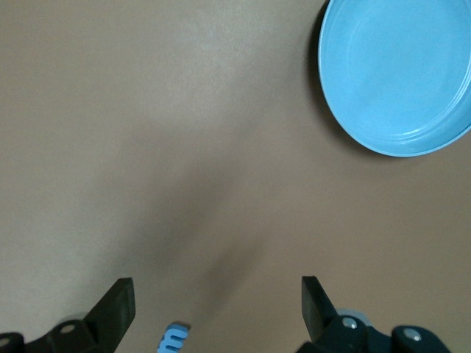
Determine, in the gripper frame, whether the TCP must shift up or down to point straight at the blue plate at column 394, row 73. Up.
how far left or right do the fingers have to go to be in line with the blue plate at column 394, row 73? Right by 17 cm.
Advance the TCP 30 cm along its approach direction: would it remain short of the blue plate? No.
